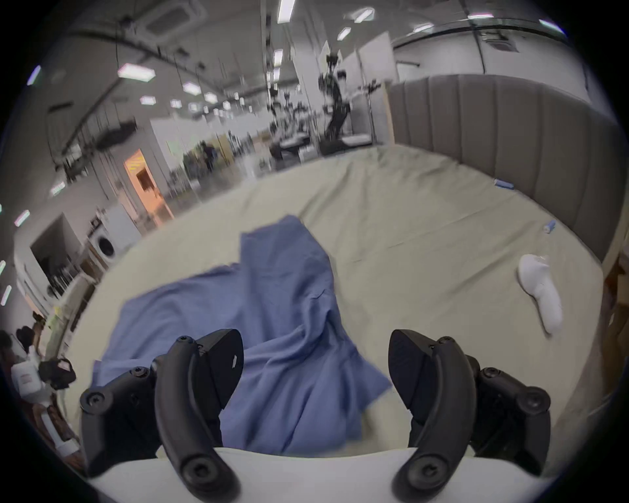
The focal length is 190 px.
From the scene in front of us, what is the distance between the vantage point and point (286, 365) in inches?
7.45

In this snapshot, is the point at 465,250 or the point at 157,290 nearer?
the point at 465,250

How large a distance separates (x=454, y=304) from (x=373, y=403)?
15.3 cm

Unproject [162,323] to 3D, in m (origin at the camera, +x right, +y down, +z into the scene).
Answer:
(-0.301, 0.141, 0.273)

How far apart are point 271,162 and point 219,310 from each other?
13.855 ft

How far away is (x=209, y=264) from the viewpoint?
0.384 metres

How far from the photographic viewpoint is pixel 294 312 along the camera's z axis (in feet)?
0.800

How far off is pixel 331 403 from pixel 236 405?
0.110 m

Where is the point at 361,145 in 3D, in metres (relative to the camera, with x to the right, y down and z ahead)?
(0.603, -1.369, 2.109)

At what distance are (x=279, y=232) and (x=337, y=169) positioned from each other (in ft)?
1.439

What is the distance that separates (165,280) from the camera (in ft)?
1.268

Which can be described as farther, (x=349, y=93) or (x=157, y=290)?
(x=349, y=93)

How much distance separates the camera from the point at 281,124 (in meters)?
3.213

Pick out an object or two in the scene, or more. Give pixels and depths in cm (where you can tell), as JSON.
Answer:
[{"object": "shirt", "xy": [272, 289], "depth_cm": 28.3}, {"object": "grey padded headboard", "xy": [510, 136]}]

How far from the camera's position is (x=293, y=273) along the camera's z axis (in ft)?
0.982

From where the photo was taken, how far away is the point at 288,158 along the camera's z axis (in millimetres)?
3583

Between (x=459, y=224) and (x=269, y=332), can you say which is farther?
(x=459, y=224)

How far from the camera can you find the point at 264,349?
0.208 meters
